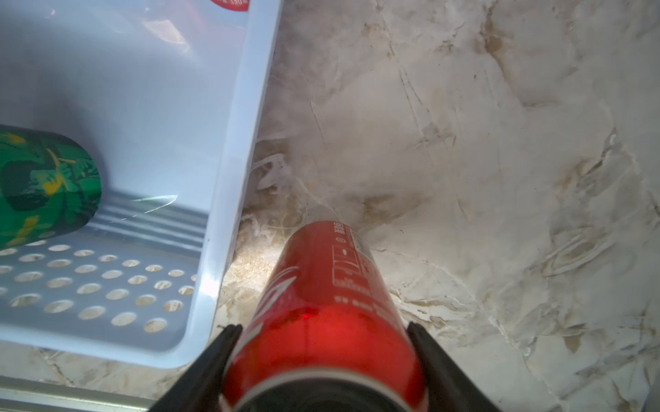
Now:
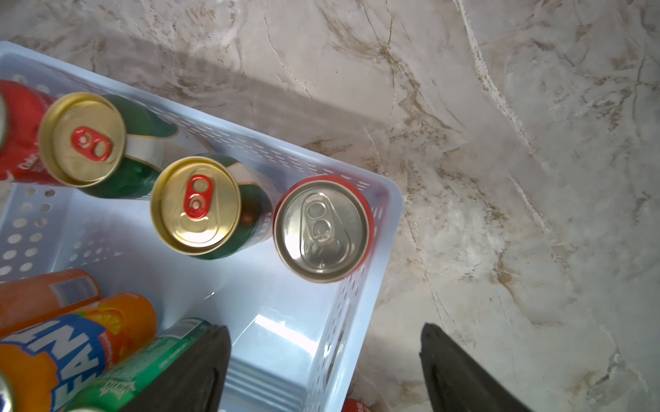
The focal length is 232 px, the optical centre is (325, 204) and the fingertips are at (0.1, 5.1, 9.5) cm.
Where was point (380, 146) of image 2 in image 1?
out of view
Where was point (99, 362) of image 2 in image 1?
out of view
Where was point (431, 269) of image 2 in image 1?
[398, 38]
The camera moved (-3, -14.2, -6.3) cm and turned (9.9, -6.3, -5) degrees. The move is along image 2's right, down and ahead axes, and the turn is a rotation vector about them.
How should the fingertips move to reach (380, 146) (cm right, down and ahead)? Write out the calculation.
In image 1: out of view, so can't triangulate
Depth ≈ 24.8 cm
Right of the camera ≈ 5.9 cm
Down from the camera ≈ -5.9 cm
From the fingertips = (right, down, depth) - fingertips = (5.9, -5.9, 24.8) - (0.1, 5.1, 9.5) = (5.8, -11.0, 15.3) cm
If I closed now, would that point be between the fingertips? no
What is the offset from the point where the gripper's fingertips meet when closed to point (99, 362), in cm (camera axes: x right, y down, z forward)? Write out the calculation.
In image 1: out of view, so can't triangulate
Depth ≈ 18.0 cm
Right of the camera ≈ -17.6 cm
Down from the camera ≈ 11.5 cm
From the fingertips = (right, down, depth) - fingertips = (-17.6, 11.5, 18.0) - (0.1, 5.1, 9.5) = (-17.7, 6.4, 8.5) cm
If I closed now, would that point be between the fingertips? no
